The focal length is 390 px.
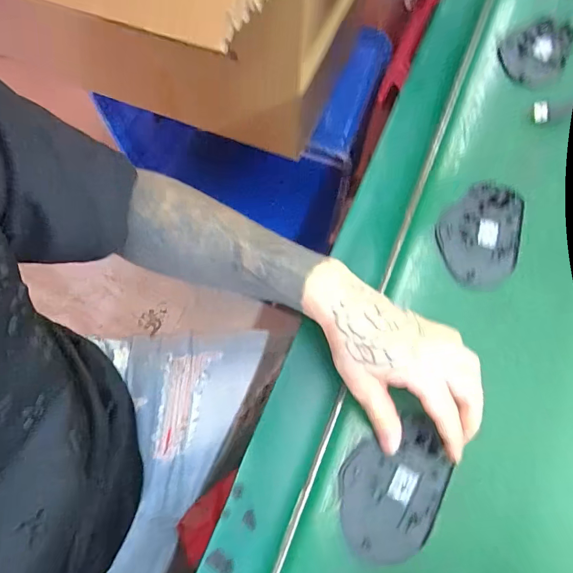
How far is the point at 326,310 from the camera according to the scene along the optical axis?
287 millimetres

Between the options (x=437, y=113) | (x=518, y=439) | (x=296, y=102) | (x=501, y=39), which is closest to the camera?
(x=518, y=439)

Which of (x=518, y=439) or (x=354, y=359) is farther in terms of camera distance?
(x=518, y=439)

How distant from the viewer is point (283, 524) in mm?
287

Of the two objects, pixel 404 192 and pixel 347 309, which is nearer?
pixel 347 309

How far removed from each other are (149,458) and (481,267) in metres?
0.406

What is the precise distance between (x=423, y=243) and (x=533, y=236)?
0.105 meters

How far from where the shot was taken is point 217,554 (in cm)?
27.7

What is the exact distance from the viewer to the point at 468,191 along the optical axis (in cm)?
39.4

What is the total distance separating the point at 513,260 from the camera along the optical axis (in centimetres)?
37.0

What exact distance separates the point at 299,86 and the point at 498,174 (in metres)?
0.325

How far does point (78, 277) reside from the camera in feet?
3.917

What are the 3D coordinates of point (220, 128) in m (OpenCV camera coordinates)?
(-0.123, -0.293, 0.720)

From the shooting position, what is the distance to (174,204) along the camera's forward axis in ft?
1.034

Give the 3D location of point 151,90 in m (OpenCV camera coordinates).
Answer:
(-0.249, -0.360, 0.711)

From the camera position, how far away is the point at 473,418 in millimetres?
292

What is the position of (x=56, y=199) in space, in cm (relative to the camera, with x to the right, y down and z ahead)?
(-14.9, -5.6, 24.7)

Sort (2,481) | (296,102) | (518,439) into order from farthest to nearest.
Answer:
(296,102) → (518,439) → (2,481)

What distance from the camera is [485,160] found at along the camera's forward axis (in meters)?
0.406

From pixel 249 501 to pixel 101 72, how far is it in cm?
74.3

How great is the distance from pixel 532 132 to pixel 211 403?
1.588 ft

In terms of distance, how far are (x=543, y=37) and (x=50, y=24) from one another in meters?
0.716

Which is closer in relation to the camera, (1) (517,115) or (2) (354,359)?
(2) (354,359)
